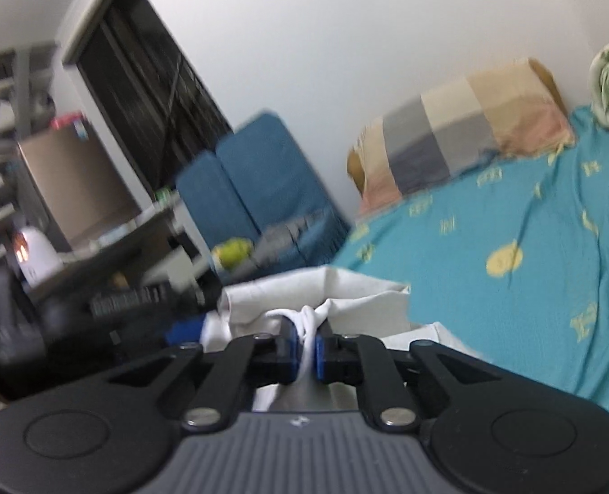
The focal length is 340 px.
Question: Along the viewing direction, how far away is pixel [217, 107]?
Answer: 1.50m

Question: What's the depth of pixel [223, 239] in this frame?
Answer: 1.64m

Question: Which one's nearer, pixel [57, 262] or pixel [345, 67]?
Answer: Pixel [57, 262]

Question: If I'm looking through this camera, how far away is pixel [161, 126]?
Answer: 1.78m

